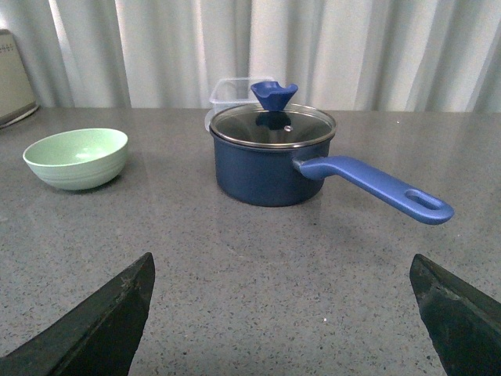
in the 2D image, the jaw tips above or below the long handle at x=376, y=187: below
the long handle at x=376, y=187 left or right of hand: right
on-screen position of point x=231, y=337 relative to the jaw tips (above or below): below
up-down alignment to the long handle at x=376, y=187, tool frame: down: 2.3 inches
